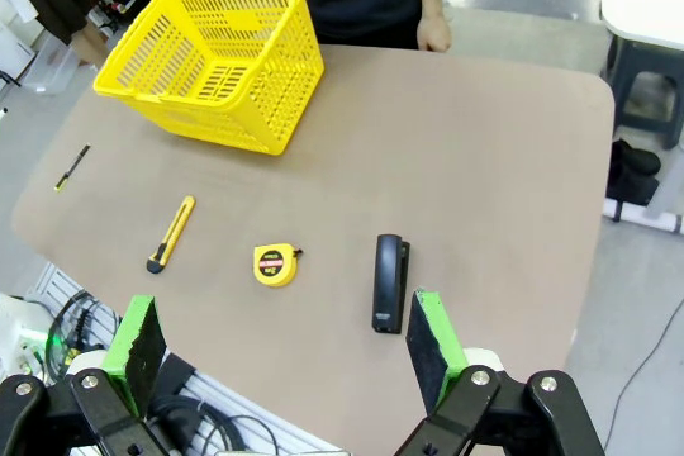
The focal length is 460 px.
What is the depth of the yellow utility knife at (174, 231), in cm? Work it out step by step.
Actual size ≈ 14.3 cm
Opposite edges: (151, 271), (194, 198)
Size in the image = √((194 - 151)² + (271 - 198)²) = 85 px
Depth = focal length × actual size / size in the image = 460 × 14.3 / 85 = 77.4 cm
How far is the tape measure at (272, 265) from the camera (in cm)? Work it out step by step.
Actual size ≈ 6.1 cm
Opposite edges: (253, 265), (297, 265)
Size in the image = 297 - 253 = 44 px
Depth = focal length × actual size / size in the image = 460 × 6.1 / 44 = 63.8 cm
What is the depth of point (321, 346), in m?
0.555
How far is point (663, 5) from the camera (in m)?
0.558
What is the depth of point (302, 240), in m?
0.650
